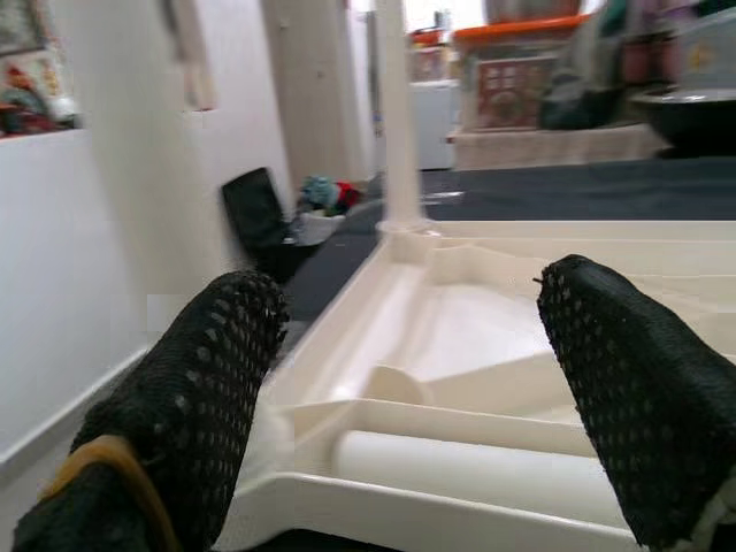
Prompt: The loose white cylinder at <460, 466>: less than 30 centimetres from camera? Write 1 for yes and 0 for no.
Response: 1

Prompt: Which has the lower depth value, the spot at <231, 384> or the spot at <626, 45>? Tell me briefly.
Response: The spot at <231, 384>.

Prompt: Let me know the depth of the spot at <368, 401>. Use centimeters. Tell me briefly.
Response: Roughly 21.9 centimetres.

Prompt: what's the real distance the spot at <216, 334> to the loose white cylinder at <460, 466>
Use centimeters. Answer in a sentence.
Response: That's roughly 14.3 centimetres.

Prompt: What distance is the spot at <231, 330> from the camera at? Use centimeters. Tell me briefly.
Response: Estimated at 7.8 centimetres.

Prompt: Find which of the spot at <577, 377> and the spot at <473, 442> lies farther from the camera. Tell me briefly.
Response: The spot at <473, 442>, I'd say.

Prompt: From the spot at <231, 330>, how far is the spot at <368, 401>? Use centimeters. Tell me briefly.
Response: Roughly 15.2 centimetres.

